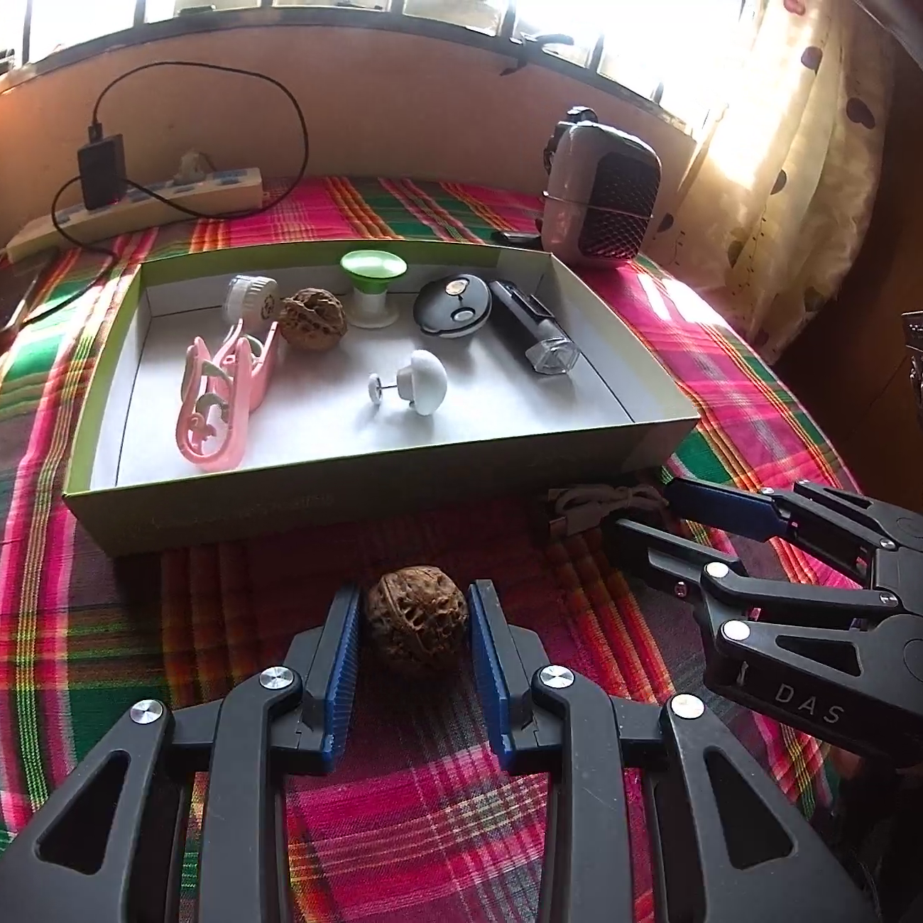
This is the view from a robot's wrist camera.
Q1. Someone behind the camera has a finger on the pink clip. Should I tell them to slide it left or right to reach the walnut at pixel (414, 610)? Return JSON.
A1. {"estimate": "right"}

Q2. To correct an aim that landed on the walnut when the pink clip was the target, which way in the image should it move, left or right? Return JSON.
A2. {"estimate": "left"}

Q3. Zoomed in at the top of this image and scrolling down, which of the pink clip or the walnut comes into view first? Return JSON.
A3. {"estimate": "the pink clip"}

